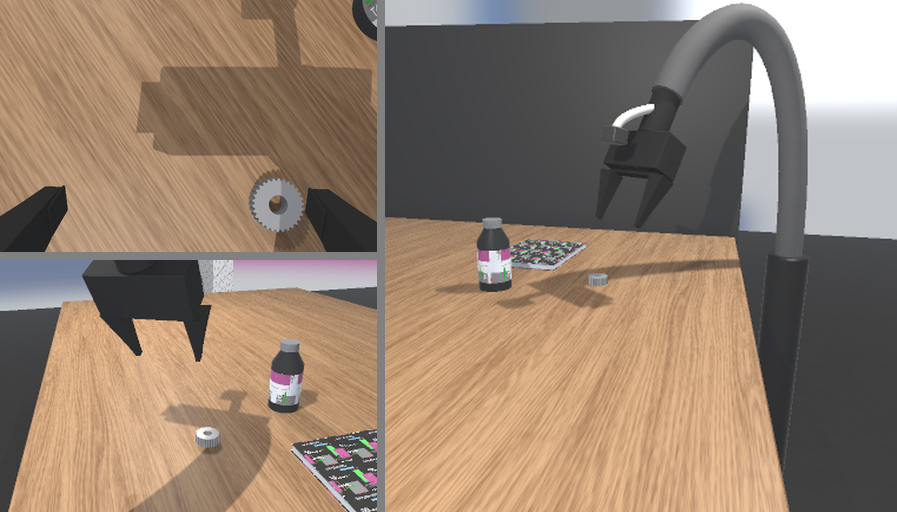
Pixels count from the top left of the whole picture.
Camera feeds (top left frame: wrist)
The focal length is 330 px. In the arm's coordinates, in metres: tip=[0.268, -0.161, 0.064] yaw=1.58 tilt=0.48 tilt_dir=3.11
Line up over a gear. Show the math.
Gear: at (286, 209)
Spot straight below the gripper: (183, 181)
Offset right in the image: about 0.070 m
Offset up in the image: about -0.018 m
Image right, in the arm's axes = (cos(yaw), sin(yaw)) = (cos(1.58), sin(1.58)) = (-0.009, 1.000)
Image up, in the arm's axes = (-sin(yaw), cos(yaw)) = (-1.000, -0.009)
Move = offset right * image right + offset up * image up = 0.070 * (-0.009, 1.000) + (-0.018) * (-1.000, -0.009) = (0.017, 0.070) m
Target = tip + move = (0.268, -0.161) + (0.017, 0.070) = (0.285, -0.091) m
Distance to move = sqrt(0.017^2 + 0.070^2) = 0.072 m
Lined up before the move (within 0.02 m)? 0.072 >= 0.02, so no
